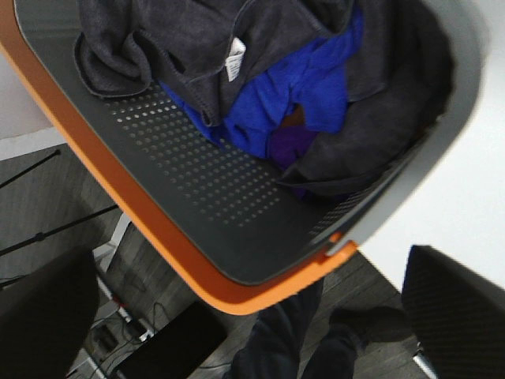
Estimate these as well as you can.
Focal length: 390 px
Operator: Could you estimate how far the basket at (197, 173) is from the fingertips of the gripper? No need to be exact.
Robot: The basket at (197, 173) is 27 centimetres away.
Operator: so is the blue cloth at (315, 80) left of the tool tip or what
Write 1 for yes and 0 for no.
Robot: 0
Operator: Quick check: fingertips to the blue cloth at (315, 80), along the approach axis, how far? No need to be exact.
Robot: Approx. 24 centimetres.
